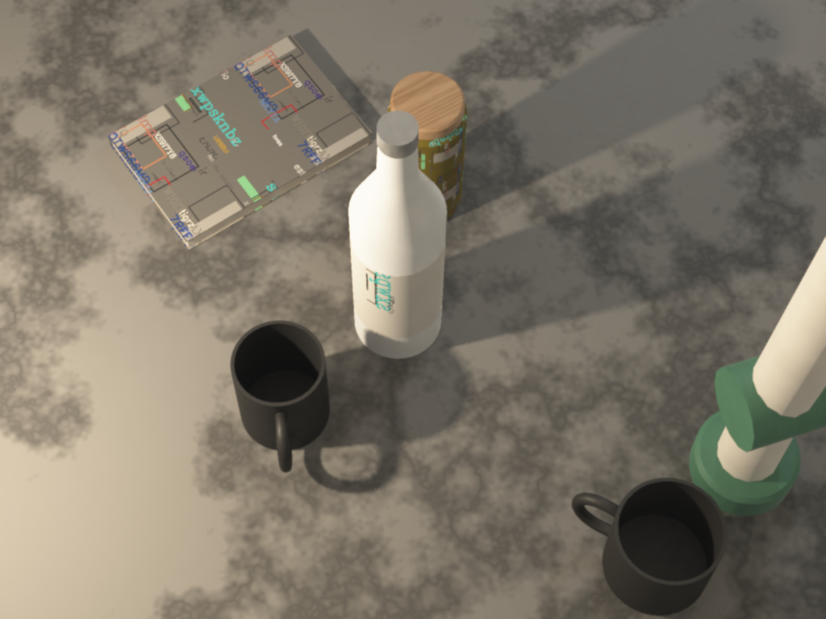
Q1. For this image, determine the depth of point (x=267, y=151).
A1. about 1.46 metres

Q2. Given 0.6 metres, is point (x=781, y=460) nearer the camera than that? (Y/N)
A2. N

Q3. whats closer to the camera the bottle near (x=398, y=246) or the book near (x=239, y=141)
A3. the bottle

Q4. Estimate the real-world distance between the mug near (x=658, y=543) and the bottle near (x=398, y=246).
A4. about 0.33 metres

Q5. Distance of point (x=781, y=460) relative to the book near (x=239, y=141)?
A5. about 0.56 metres

